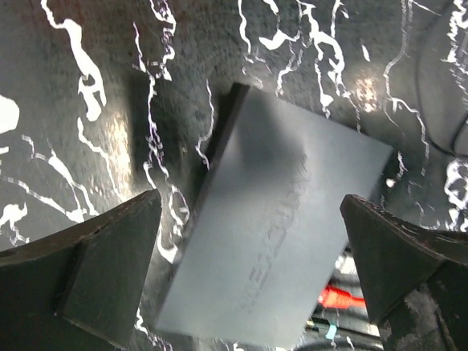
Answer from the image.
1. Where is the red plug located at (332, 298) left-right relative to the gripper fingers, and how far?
Right 5.6 cm
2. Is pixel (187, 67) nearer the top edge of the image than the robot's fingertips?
Yes
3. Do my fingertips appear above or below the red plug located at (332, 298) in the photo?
Above
